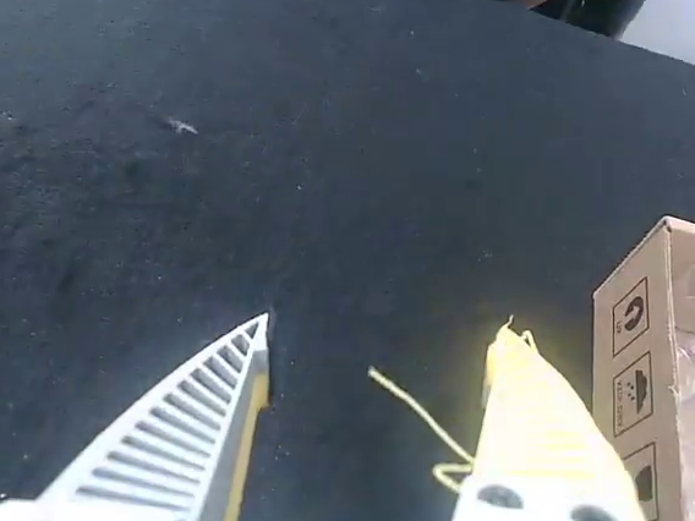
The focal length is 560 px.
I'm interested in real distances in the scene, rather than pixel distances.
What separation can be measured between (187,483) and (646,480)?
0.14 metres

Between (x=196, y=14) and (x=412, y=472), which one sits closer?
(x=412, y=472)

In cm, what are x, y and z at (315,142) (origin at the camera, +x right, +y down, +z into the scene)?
(-1.6, -5.8, 27.0)

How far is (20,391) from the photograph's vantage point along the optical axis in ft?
0.59

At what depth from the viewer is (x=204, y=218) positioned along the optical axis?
0.23 m

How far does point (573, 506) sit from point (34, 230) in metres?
0.21

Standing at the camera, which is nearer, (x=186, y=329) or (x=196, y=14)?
(x=186, y=329)

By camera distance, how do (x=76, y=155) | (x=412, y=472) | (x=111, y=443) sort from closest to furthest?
1. (x=111, y=443)
2. (x=412, y=472)
3. (x=76, y=155)

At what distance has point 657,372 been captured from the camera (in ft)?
0.57

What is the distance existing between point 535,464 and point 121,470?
2.48 inches

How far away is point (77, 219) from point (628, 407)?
21.4 centimetres

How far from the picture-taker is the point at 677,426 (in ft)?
0.51

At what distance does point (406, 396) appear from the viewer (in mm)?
202

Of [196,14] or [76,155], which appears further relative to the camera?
[196,14]

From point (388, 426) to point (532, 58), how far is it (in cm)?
25.4

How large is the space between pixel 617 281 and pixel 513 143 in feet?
0.33

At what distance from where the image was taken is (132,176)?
0.24 metres

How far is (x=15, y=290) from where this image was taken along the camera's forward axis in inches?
7.94

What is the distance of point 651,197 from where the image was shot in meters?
0.28

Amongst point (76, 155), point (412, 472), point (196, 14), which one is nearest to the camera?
point (412, 472)

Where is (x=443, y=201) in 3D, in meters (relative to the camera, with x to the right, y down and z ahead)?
(0.045, -0.028, 0.260)

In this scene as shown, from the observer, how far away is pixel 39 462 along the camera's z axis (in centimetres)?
17.0

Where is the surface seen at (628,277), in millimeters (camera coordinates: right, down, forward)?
(106, 6, 213)
